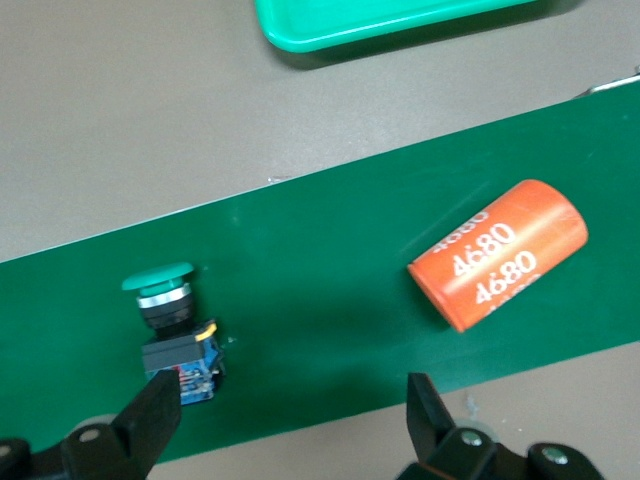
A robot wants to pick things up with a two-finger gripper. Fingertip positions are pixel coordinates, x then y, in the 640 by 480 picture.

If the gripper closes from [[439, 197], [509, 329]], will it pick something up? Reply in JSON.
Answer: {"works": true}

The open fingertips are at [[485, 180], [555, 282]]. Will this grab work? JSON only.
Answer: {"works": true}

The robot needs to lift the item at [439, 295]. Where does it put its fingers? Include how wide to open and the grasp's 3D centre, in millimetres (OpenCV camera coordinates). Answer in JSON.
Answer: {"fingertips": [[456, 204], [523, 300]], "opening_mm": 68, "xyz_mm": [96, 6, 220]}

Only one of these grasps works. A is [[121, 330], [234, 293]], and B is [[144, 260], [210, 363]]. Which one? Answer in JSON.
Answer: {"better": "A", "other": "finger_hits_object"}

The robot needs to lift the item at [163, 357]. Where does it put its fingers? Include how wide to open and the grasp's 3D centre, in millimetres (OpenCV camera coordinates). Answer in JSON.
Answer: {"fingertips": [[138, 348], [227, 312]], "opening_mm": 58, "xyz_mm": [-82, 53, 228]}

